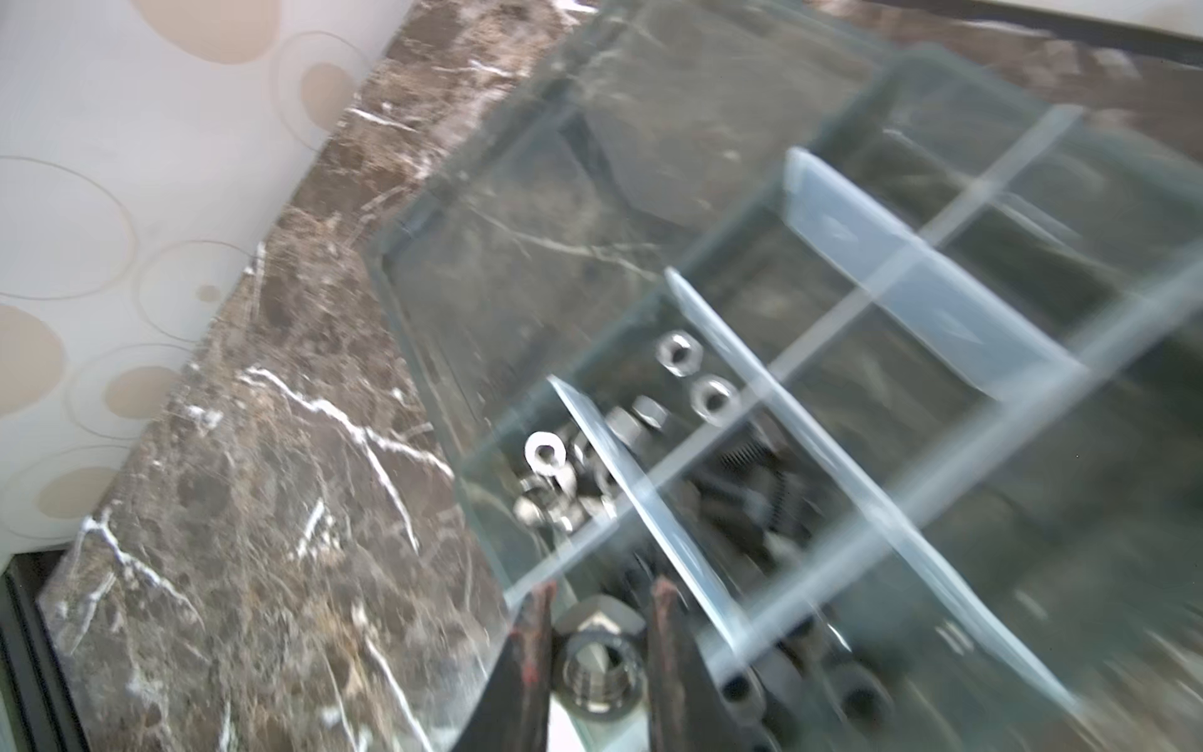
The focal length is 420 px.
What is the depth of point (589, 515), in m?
0.23
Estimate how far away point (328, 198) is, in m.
0.37
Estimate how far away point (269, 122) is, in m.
0.40
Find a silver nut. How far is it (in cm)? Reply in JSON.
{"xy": [678, 351], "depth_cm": 23.9}
